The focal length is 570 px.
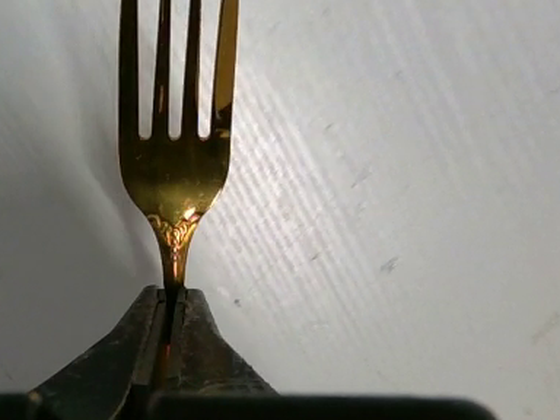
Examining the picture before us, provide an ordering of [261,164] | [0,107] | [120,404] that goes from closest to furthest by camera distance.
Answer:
[120,404], [0,107], [261,164]

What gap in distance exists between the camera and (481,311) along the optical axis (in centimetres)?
21.0

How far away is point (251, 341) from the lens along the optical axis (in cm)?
18.9

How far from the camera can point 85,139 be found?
0.548 ft

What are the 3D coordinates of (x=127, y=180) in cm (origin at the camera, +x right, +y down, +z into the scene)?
(-3.7, -0.7, 13.5)

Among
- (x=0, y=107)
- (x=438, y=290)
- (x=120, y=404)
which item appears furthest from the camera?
(x=438, y=290)

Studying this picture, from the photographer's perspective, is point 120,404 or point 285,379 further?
point 285,379

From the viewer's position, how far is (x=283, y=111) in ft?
0.600

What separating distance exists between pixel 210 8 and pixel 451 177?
0.315ft

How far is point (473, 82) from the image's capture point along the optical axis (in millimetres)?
199

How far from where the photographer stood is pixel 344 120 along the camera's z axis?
18.9 cm

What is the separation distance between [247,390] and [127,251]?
10.5 centimetres

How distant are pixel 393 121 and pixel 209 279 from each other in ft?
0.256

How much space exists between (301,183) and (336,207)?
1.4 cm

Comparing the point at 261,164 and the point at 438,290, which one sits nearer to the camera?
the point at 261,164

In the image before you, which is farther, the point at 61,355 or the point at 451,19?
the point at 451,19

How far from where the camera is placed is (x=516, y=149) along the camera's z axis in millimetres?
206

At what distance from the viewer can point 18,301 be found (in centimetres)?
16.7

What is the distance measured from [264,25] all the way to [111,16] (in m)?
0.046

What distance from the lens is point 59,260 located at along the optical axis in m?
0.169

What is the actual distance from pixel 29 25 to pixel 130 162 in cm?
6.1

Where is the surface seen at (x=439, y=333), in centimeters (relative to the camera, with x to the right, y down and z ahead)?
(5.5, 4.3, 20.7)

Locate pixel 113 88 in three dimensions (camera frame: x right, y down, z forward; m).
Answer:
(-0.050, -0.037, 0.168)
